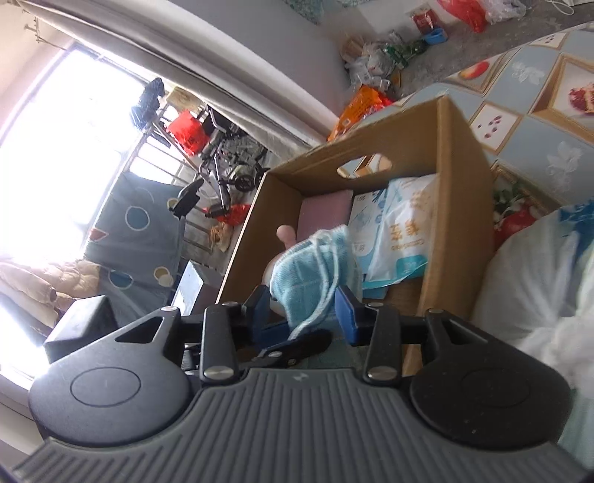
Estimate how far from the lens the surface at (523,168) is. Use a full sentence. The surface at (523,168) sits 22.3 centimetres from the camera.
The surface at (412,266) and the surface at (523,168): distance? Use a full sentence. The Euclidean distance from the surface at (412,266) to the surface at (523,168) measures 17.0 centimetres.
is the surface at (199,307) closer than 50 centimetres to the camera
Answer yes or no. No.
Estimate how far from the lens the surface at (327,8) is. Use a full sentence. In this image, the depth of the surface at (327,8) is roughly 127.5 centimetres.
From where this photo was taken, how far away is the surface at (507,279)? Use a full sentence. The surface at (507,279) is at a depth of 13.4 centimetres.
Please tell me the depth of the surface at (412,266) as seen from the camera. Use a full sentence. The scene depth at the surface at (412,266) is 24.8 centimetres.
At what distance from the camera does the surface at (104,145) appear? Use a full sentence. The distance between the camera and the surface at (104,145) comes out to 204.2 centimetres.
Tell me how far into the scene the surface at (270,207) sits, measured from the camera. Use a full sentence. The scene depth at the surface at (270,207) is 41.5 centimetres.
